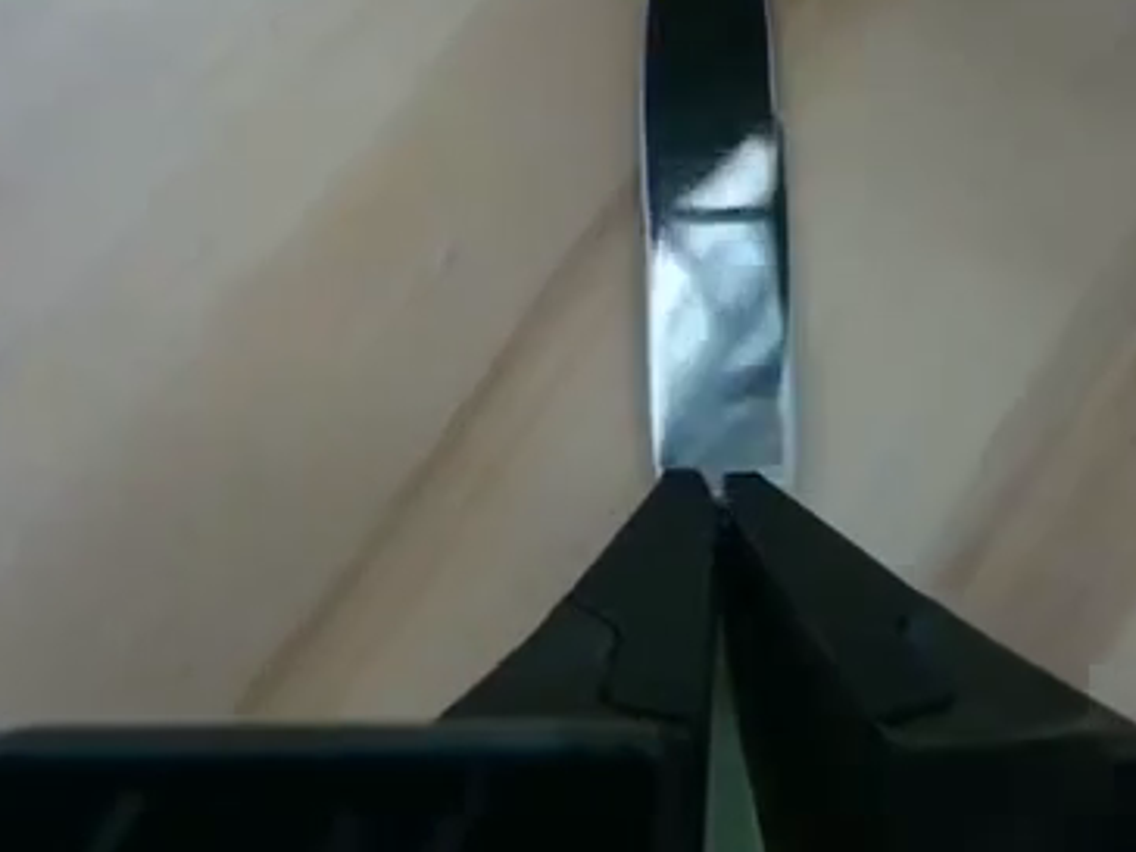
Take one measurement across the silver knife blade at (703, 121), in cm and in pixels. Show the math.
Real size ≈ 1.7 cm
Edge pixels: (642, 123), (776, 119)
Size in pixels = √((776 - 642)² + (123 - 119)²) = 134 px
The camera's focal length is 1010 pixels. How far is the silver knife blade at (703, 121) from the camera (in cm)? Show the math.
Depth = focal length × real size / size in pixels = 1010 × 1.7 / 134 = 12.8 cm
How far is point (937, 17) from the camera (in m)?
0.140
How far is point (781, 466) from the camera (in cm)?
12.1
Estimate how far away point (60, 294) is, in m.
0.123
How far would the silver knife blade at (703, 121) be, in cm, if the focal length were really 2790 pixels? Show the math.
Depth = focal length × real size / size in pixels = 2790 × 1.7 / 134 = 35.4 cm
